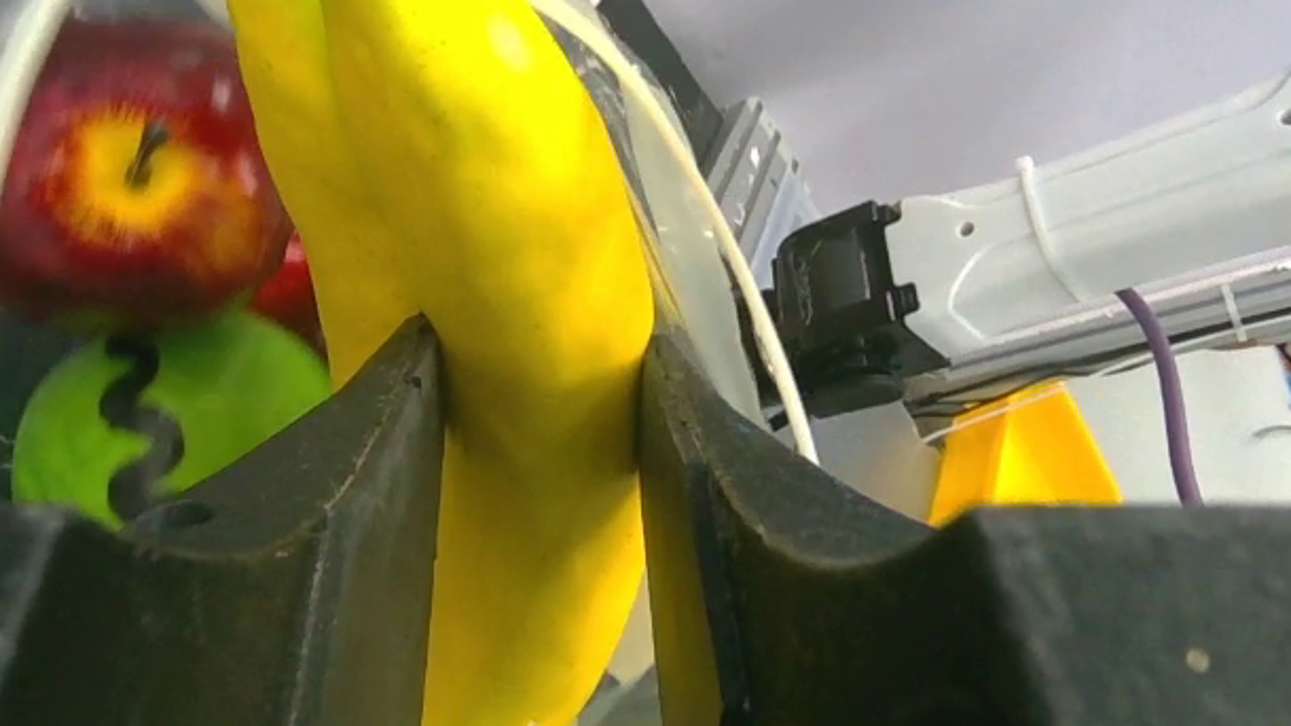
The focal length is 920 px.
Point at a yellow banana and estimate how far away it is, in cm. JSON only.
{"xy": [483, 142], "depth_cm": 10.7}
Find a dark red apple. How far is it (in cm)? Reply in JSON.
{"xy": [140, 229], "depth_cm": 19.1}
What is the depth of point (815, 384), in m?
0.44
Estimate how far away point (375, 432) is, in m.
0.10
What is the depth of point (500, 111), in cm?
10.6
